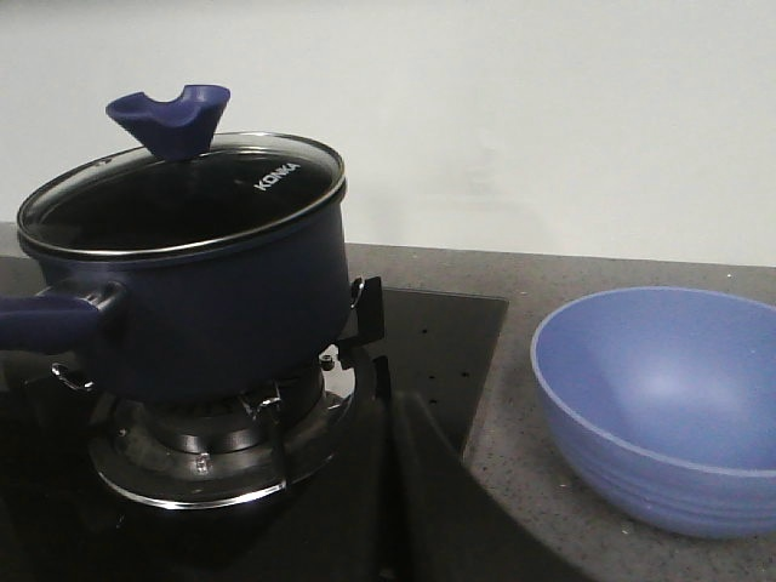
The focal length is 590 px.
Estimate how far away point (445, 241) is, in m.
0.60
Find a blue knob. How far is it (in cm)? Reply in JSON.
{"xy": [176, 130], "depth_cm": 29.7}
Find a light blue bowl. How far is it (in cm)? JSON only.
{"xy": [656, 376], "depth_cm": 35.1}
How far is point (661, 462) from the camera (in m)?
0.23
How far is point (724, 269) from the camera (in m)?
0.52
